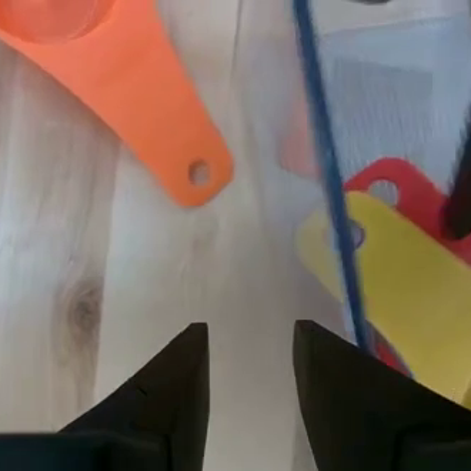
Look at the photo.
Straight-line distance, gripper fingertips to the orange plastic measuring cup? [centimetres] Answer: 12.0 cm
